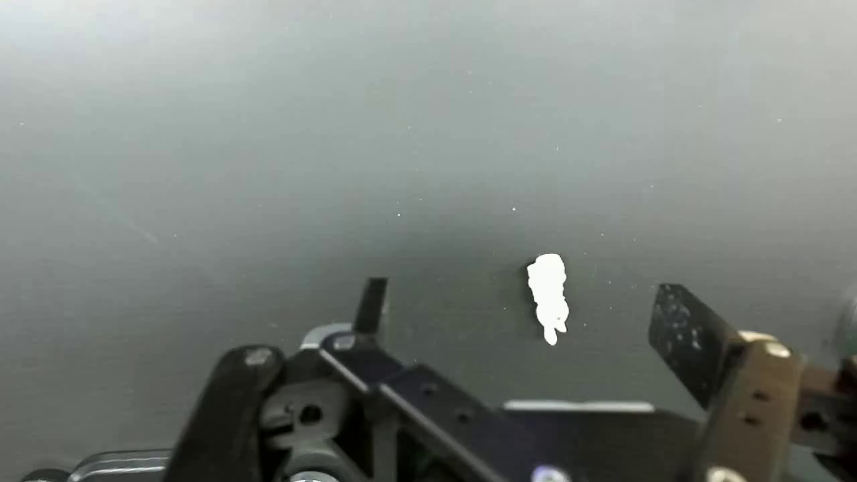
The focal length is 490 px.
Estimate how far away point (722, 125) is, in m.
0.493
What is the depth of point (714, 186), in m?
0.513
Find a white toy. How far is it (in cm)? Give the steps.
Location: (549, 295)
Edges: (545, 254), (552, 344)
Size in the image = sqrt((552 - 545)^2 + (344 - 254)^2) = 90 px
Actual size: about 10.2 cm
Depth = focal length * actual size / size in the image = 490 * 10.2 / 90 = 55.5 cm
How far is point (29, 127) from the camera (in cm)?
47.8
